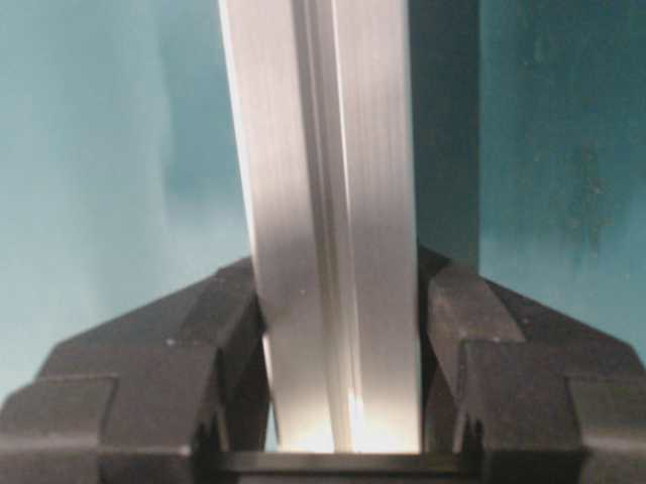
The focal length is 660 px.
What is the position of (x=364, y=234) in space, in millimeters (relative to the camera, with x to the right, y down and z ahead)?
(9, -3, 123)

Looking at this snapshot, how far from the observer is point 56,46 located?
15.7 centimetres

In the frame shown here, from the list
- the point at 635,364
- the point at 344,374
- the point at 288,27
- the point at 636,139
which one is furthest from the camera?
the point at 636,139

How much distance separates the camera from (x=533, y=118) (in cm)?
15.8

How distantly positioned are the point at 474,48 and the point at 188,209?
0.081 meters

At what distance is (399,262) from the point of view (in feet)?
0.406

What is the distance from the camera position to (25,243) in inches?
6.95

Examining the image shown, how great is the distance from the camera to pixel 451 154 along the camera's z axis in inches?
6.39

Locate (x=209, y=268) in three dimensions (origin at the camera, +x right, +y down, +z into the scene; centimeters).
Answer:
(-2.9, 0.5, 17.6)

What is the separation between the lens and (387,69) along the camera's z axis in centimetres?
11.4

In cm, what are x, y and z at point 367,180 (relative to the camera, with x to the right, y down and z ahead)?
(0.9, -1.3, 12.0)

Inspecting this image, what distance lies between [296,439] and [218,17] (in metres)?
0.097

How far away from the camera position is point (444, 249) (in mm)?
172

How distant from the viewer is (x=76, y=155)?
16.7 cm

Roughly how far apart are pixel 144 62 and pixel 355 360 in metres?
0.087

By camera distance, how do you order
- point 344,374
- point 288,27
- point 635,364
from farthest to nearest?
1. point 344,374
2. point 288,27
3. point 635,364

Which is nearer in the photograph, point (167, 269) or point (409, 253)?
point (409, 253)

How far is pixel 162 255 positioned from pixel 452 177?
0.079 m

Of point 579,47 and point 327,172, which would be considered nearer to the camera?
point 327,172

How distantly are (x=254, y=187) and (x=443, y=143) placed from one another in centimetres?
6.1

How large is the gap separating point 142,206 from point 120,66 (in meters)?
0.035

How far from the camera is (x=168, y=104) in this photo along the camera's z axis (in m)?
0.160
